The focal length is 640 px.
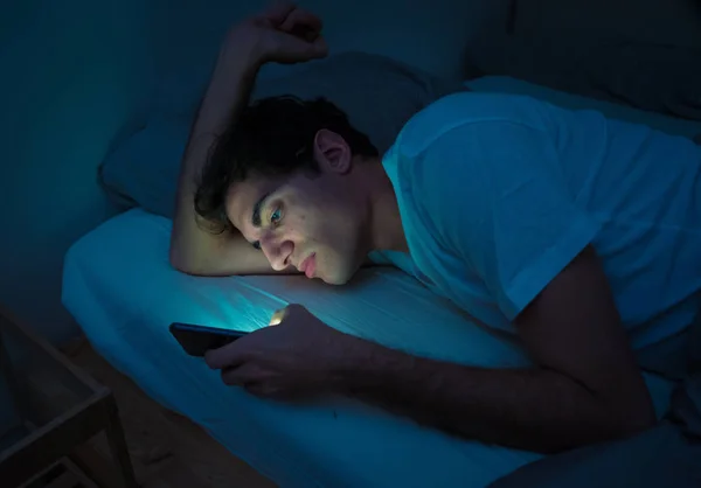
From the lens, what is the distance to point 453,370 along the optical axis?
86cm

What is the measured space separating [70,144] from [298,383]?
759 millimetres

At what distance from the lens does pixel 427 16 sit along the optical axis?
77.5 inches

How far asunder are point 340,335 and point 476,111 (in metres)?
0.36

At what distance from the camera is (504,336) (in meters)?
1.04

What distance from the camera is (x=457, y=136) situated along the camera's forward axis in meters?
0.83

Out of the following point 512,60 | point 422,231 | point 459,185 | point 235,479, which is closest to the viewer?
point 459,185

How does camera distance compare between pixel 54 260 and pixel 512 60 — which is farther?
pixel 512 60

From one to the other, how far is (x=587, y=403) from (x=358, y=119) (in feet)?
2.59

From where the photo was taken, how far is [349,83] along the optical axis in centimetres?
142

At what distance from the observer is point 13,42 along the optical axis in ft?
3.81

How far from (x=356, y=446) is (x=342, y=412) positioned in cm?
6

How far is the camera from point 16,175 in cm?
125

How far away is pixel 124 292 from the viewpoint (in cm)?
119

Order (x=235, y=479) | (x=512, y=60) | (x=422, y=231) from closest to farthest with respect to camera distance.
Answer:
(x=422, y=231), (x=235, y=479), (x=512, y=60)

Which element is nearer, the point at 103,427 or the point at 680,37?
the point at 103,427

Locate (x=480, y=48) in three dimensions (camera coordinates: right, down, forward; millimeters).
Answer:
(409, -614, 2002)

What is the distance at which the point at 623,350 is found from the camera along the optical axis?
0.77 metres

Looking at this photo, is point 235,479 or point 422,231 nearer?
point 422,231

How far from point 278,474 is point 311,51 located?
2.40 feet

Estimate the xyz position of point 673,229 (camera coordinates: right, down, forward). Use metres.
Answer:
(0.45, -0.02, 0.88)

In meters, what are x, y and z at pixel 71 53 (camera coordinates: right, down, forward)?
(-0.55, -0.37, 1.25)

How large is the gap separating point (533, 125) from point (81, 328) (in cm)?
108
